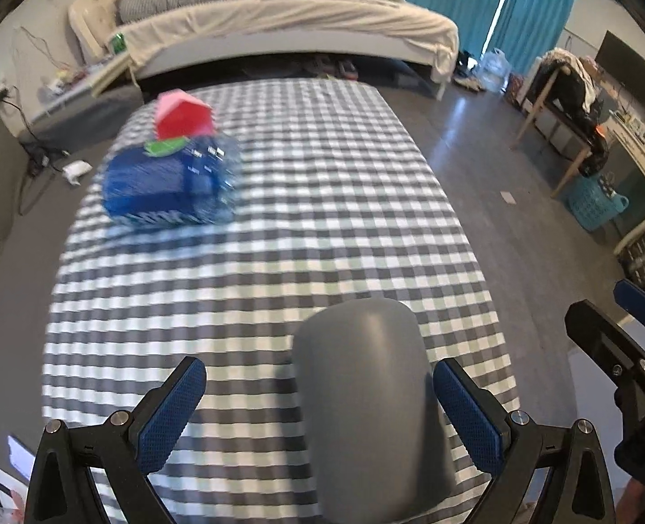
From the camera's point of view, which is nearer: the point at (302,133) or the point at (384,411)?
The point at (384,411).
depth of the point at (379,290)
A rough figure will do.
Around 196 millimeters.
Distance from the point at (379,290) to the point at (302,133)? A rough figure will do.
Around 201 millimeters.
